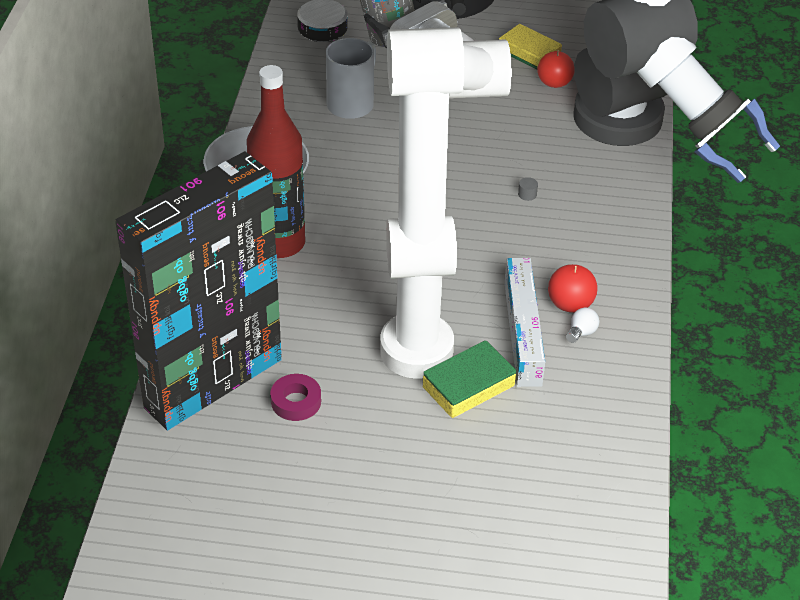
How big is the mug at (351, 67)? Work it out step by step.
True span ≈ 12.6 cm
Opposite edges: (351, 38), (351, 118)
Apparent span = 118 - 38 = 80 px
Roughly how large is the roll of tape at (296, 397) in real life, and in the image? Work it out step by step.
True span ≈ 6.3 cm
Opposite edges: (271, 397), (320, 397)
Apparent span = 320 - 271 = 49 px
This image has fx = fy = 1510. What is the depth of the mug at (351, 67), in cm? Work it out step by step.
Distance = focal length * true span / apparent span = 1510 * 12.6 / 80 = 237.8 cm
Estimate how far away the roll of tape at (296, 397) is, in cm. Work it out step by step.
Distance = focal length * true span / apparent span = 1510 * 6.3 / 49 = 194.1 cm
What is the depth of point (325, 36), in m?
2.54
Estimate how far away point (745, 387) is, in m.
2.90
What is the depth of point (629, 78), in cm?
229.5
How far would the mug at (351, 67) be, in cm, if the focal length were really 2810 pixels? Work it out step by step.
Distance = focal length * true span / apparent span = 2810 * 12.6 / 80 = 442.6 cm
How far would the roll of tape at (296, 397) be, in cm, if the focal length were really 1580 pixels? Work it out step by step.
Distance = focal length * true span / apparent span = 1580 * 6.3 / 49 = 203.1 cm
